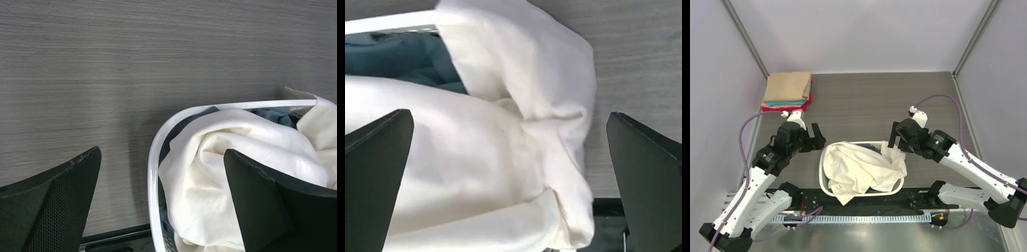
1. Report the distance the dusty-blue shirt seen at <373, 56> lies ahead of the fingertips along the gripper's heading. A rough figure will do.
Roughly 10 cm.
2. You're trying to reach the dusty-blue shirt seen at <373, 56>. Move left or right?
Left.
